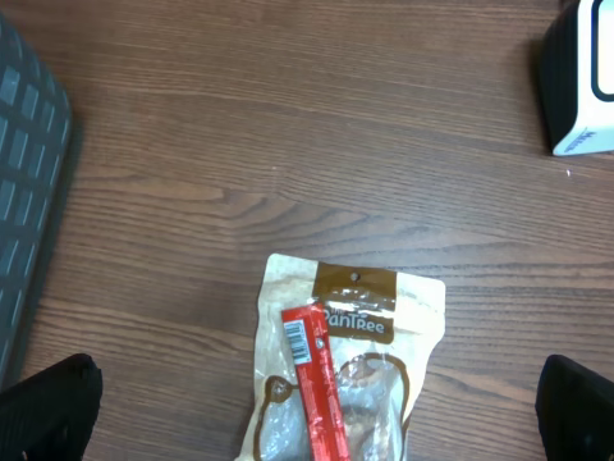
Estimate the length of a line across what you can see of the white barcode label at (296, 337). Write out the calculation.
Actual size ≈ 3.4 cm
Edge pixels: (293, 320), (302, 364)
Size in pixels = √((302 - 293)² + (364 - 320)²) = 45 px
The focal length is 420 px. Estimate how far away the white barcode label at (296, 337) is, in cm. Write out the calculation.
Depth = focal length · actual size / size in pixels = 420 · 3.4 / 45 = 31.7 cm
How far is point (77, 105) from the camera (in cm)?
39.2
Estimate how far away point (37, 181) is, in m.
0.31
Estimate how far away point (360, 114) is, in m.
0.39
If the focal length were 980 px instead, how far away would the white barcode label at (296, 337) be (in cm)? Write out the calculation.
Depth = focal length · actual size / size in pixels = 980 · 3.4 / 45 = 74.0 cm
